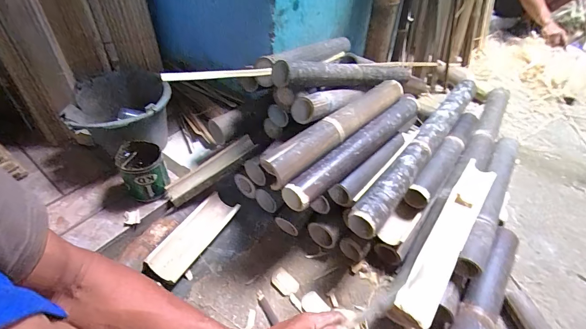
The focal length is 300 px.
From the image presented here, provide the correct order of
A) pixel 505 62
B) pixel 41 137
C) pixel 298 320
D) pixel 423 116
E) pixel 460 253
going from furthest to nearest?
pixel 505 62 → pixel 423 116 → pixel 41 137 → pixel 460 253 → pixel 298 320

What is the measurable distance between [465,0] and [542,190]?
85.0 centimetres

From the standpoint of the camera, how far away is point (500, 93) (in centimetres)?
100.8

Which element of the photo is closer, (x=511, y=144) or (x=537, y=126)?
(x=511, y=144)

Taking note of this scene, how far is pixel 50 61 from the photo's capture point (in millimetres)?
719

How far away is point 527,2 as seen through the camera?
166.0 cm

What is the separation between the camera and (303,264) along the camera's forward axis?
70.7 cm

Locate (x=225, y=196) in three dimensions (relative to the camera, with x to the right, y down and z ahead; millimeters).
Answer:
(-178, 86, 803)

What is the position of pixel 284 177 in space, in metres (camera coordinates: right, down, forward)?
(-0.017, 0.025, 0.563)

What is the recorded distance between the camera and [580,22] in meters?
1.821

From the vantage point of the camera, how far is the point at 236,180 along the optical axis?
0.818 metres

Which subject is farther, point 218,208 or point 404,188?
point 218,208

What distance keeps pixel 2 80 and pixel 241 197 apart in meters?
0.653

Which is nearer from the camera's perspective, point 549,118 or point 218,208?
point 218,208

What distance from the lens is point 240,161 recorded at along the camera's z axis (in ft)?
2.479

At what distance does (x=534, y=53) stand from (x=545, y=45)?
0.075 m

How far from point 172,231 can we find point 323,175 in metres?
0.366

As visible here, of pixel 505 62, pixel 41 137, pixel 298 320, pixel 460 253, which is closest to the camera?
pixel 298 320

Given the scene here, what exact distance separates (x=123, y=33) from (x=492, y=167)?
1126mm

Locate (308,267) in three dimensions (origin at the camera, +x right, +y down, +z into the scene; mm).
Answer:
(36, 239, 703)

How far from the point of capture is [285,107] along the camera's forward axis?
74.1 centimetres

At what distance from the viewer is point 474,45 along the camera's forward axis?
1484mm

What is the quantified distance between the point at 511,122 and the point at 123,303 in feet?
4.223
